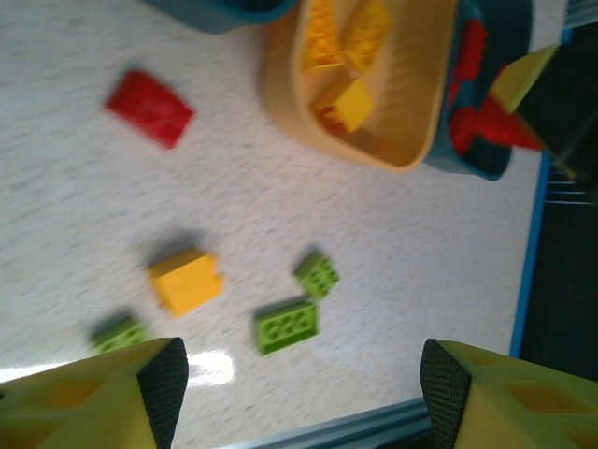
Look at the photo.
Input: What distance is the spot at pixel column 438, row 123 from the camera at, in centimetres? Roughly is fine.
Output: 34 centimetres.
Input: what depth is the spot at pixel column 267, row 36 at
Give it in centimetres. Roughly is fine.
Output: 30 centimetres.
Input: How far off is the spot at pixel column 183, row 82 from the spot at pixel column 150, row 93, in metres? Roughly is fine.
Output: 0.04 metres.
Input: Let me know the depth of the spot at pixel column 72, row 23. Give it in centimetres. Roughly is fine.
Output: 22 centimetres.
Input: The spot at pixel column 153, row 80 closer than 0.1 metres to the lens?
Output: No.
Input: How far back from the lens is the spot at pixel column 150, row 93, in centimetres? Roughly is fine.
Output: 23 centimetres.
